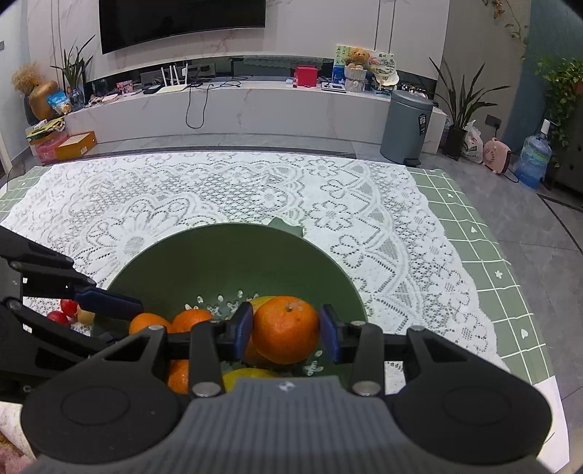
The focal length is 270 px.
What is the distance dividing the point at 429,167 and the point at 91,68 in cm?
260.3

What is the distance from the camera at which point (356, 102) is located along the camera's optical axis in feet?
4.711

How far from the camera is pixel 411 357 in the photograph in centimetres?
7.3

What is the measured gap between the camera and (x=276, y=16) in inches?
49.57

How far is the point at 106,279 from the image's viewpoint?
28.4cm

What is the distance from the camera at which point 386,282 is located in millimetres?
300

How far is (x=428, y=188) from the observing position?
46.2cm

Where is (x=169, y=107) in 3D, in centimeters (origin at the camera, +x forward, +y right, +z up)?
(147.7, -75.0, 88.7)

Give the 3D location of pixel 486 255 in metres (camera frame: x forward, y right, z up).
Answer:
(0.337, 0.306, -0.015)

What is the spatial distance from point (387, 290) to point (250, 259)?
0.158m

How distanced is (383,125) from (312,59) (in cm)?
65.6

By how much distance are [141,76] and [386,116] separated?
5.776 ft

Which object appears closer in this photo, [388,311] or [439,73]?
[388,311]

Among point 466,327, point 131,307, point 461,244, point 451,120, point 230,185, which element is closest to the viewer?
point 131,307

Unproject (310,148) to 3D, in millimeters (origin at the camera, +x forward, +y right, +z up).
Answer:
(1494, 135, 551)

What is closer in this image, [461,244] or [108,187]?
[461,244]

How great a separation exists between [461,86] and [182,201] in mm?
2014

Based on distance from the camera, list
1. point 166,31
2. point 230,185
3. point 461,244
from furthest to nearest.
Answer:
point 166,31 → point 230,185 → point 461,244

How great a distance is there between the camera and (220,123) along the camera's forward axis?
1.568m

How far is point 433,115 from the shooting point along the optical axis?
4.606 ft

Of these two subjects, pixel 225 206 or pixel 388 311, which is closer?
pixel 388 311

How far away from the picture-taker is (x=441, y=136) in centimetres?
151.8

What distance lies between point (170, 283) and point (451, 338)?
29.2cm
